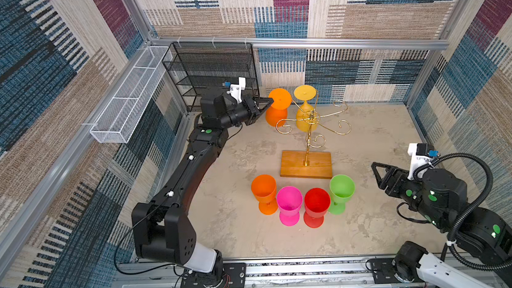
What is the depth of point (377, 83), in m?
1.179
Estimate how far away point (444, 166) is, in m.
1.019
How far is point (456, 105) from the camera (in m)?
0.926
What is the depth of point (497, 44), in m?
0.735
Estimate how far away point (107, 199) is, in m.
0.735
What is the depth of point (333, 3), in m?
0.870
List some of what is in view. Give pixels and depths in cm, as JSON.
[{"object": "red plastic wine glass", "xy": [317, 200], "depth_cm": 78.0}, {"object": "pink plastic wine glass", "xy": [290, 198], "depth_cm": 81.7}, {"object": "white wire mesh basket", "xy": [116, 123], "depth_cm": 71.3}]
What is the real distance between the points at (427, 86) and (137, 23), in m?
1.271
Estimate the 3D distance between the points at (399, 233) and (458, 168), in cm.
36.5
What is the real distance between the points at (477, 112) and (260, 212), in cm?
85.7
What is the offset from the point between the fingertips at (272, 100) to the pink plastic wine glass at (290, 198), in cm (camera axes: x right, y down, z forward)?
5.8, 33.5, 6.8
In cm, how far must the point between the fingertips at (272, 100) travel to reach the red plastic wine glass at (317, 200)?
36.4
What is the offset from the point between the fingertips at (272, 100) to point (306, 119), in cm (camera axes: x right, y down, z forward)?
11.0, 5.9, 0.4
